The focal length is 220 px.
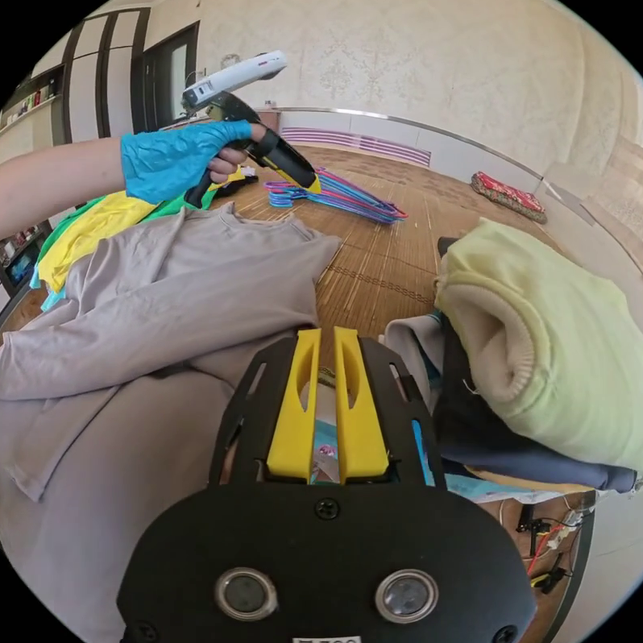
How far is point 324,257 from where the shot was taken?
43.7 centimetres

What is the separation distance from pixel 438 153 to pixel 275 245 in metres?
2.28

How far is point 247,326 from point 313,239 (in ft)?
0.90

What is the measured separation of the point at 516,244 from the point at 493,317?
12.7 centimetres

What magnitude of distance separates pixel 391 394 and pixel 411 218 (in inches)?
30.49

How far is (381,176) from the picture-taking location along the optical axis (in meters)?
1.17

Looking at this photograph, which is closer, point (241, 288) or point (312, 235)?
point (241, 288)

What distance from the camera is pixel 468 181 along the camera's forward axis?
1.72 m

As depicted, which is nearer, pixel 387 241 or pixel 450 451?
pixel 450 451

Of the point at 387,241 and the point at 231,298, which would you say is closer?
the point at 231,298

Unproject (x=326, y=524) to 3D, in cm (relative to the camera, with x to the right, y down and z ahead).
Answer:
(0.1, 4.6, 3.9)

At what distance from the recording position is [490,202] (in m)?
1.30

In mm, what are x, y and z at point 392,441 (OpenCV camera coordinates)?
(22, 38, 63)

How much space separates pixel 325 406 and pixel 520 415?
200 millimetres

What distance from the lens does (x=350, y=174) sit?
1.08 metres

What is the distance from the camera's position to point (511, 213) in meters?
1.26

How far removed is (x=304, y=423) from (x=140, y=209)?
759 mm

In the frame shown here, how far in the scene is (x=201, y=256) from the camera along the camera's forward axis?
39.2cm

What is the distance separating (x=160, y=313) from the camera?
280mm

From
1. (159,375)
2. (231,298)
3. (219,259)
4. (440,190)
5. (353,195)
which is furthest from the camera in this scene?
(440,190)

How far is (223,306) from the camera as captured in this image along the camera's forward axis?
0.30 m

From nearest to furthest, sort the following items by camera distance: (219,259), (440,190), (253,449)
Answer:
(253,449)
(219,259)
(440,190)

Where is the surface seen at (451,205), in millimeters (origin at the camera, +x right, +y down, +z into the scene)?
(656, -597, 956)
